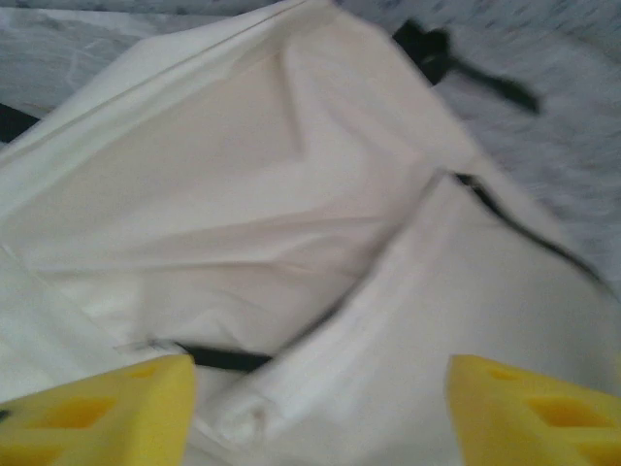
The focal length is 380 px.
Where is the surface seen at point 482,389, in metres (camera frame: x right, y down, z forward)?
(0.033, 0.031, 0.075)

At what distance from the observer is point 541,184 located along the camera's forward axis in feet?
1.22

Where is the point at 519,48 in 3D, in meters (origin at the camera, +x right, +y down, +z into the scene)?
(0.236, -0.214, 0.435)

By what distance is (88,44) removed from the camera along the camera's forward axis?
290mm

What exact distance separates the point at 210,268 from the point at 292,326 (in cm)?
5.9

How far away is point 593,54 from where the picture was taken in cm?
47.1

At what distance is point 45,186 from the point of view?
0.22 m

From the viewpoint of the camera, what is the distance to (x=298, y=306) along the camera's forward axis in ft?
0.76

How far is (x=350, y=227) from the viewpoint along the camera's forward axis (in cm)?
25.5

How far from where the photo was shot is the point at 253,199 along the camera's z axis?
0.23 meters

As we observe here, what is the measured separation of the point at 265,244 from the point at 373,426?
12.6 centimetres

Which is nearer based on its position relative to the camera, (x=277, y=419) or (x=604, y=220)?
(x=277, y=419)

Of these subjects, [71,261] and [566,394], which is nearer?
[566,394]

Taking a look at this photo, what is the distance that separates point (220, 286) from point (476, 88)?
335 millimetres

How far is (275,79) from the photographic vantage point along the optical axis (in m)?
0.28

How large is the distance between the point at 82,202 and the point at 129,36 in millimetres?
164

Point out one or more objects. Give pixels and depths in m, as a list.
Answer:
- student bag [291,195]: 0.239 m

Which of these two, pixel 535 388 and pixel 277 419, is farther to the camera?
pixel 277 419
